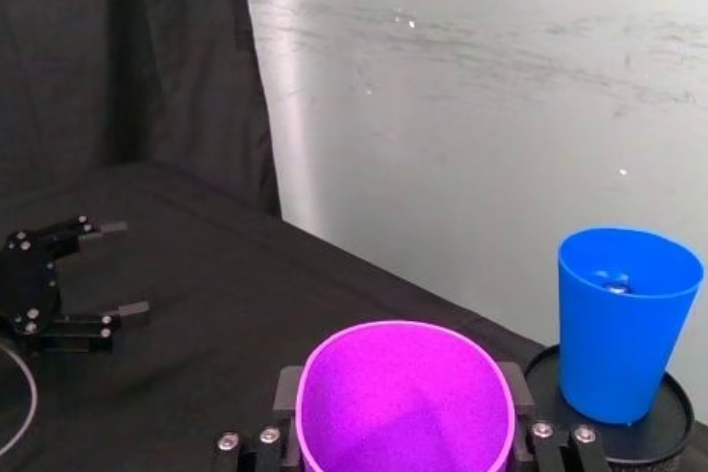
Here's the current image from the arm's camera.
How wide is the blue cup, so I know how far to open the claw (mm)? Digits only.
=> 53
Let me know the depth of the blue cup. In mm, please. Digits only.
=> 258
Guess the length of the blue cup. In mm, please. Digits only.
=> 97
